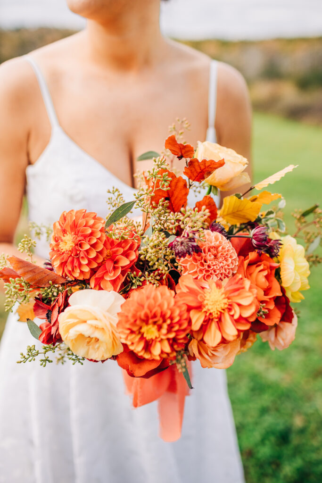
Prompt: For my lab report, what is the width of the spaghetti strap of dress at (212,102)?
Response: Approx. 1.3 cm

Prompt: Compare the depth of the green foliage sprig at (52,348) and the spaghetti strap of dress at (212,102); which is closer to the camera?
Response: The green foliage sprig

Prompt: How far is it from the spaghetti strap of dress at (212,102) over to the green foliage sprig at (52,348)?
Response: Approx. 52.0 cm

